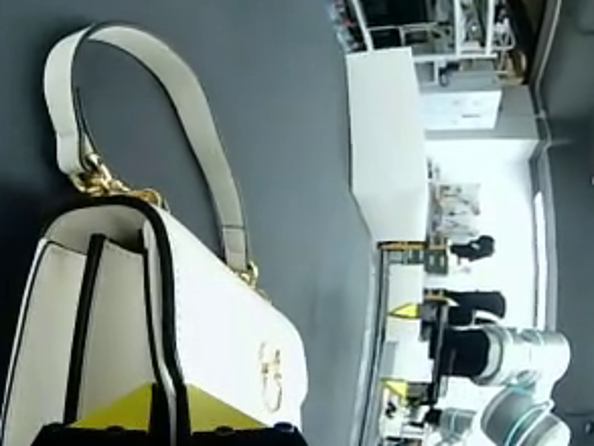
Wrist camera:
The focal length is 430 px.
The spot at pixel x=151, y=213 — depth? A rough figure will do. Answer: 12 centimetres.
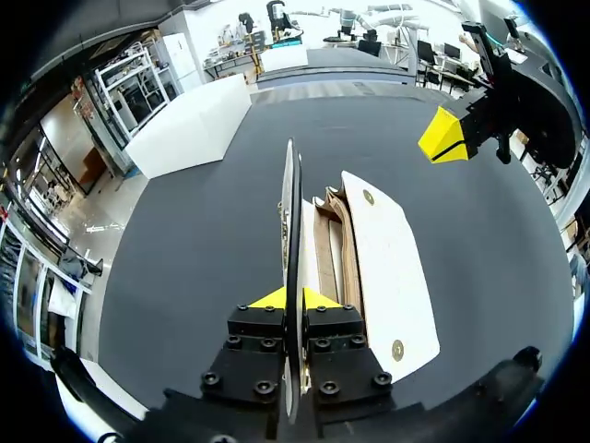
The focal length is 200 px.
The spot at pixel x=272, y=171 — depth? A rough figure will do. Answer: 41 centimetres.
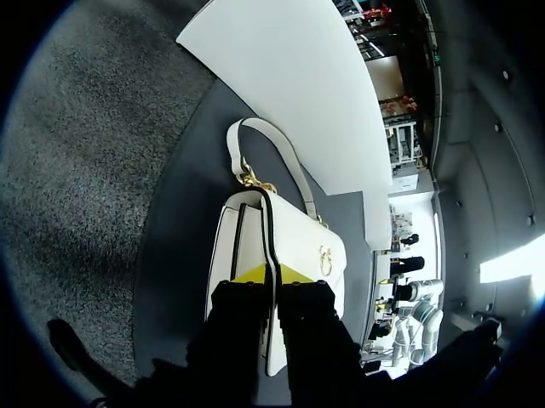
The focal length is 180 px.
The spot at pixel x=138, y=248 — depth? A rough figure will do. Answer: 9 centimetres.
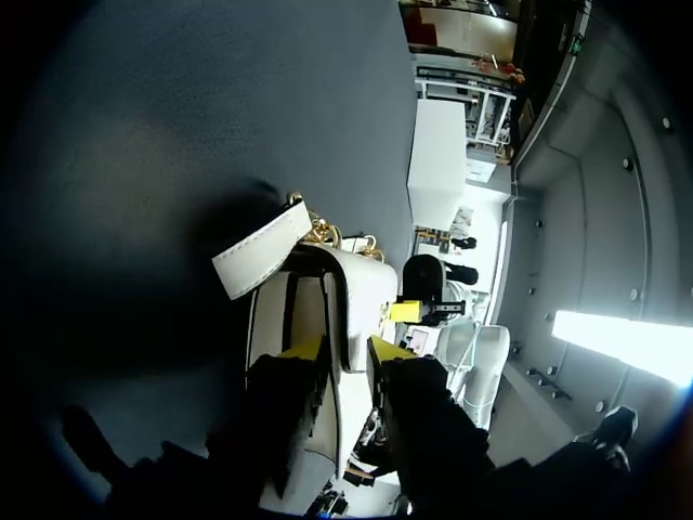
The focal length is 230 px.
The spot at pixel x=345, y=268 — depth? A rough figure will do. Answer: 11 centimetres.
